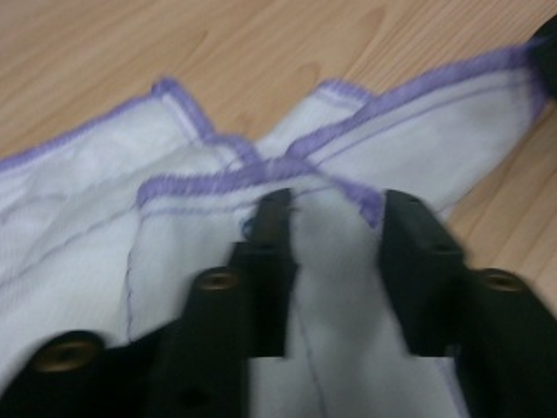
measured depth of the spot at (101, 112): 7.4 in
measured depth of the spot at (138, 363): 2.6 in
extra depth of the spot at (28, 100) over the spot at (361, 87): 1.5 in
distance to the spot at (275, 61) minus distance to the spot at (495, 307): 4.9 in
